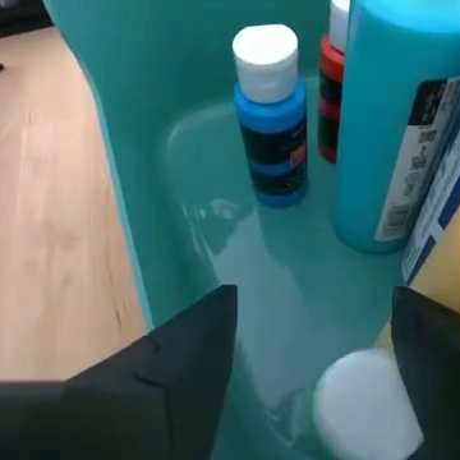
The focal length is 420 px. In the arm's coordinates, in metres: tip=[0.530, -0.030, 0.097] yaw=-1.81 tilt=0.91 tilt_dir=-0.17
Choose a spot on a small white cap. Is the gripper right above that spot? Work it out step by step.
Small white cap: pixel (362, 403)
Going straight down, the gripper lands at: (323, 383)
Offset right in the image ≈ 0.009 m
Offset up in the image ≈ -0.024 m
Image right, in the arm's axes = (cos(yaw), sin(yaw)) = (cos(-1.81), sin(-1.81)) = (-0.237, -0.972)
Image up, in the arm's axes = (-sin(yaw), cos(yaw)) = (0.972, -0.237)
Move = offset right × image right + offset up × image up = 0.009 × (-0.237, -0.972) + (-0.024) × (0.972, -0.237) = (-0.025, -0.003) m
New position = tip + move = (0.530, -0.030) + (-0.025, -0.003) = (0.505, -0.033) m
Length of the move = √((-0.025)² + (-0.003)²) = 0.025 m
Lined up (within 0.02 m)? 0.025 ≥ 0.02, so no
